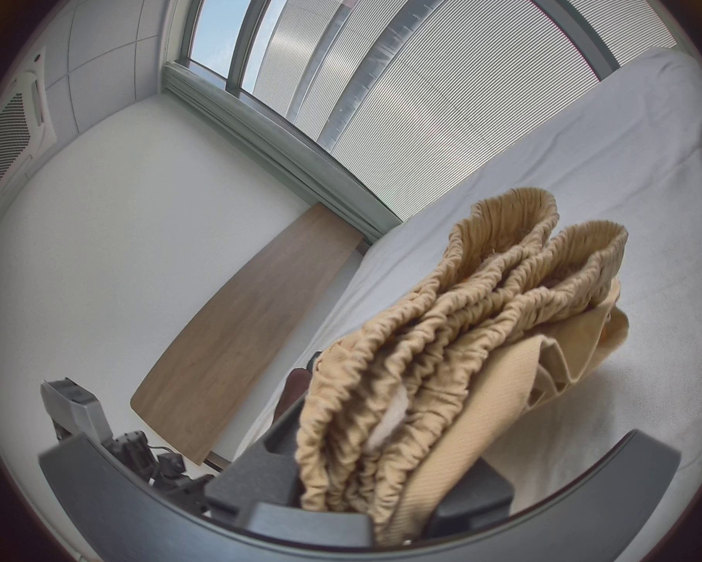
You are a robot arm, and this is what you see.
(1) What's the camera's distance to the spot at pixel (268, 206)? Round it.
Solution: 117 centimetres
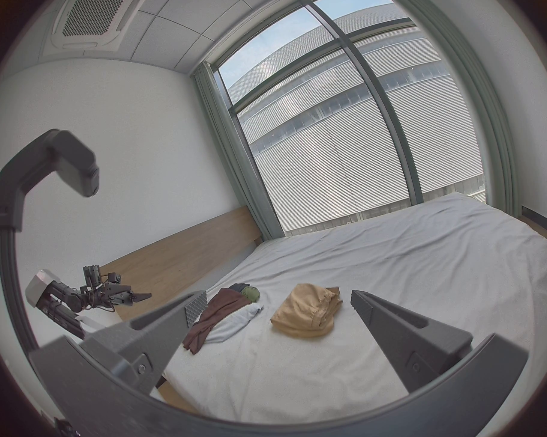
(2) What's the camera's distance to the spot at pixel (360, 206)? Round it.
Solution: 134 centimetres
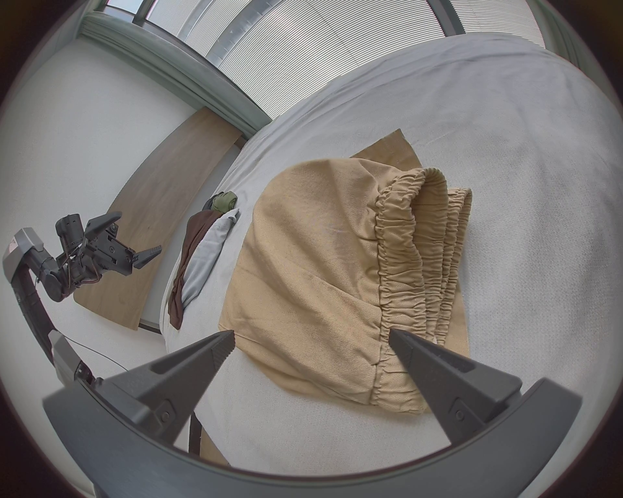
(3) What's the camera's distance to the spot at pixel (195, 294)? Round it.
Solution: 38 centimetres
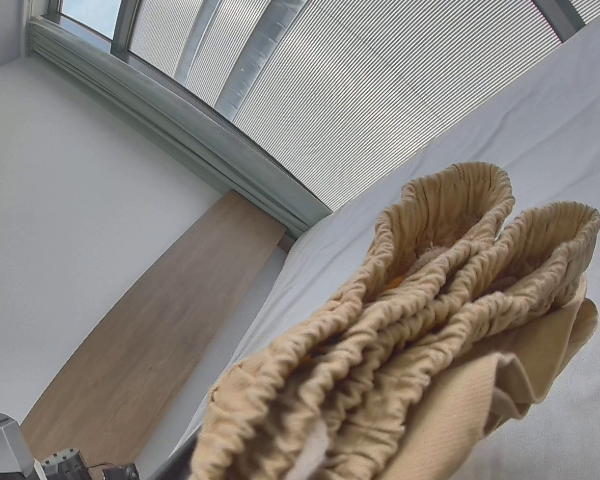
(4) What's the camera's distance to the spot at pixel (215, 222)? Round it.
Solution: 123 centimetres
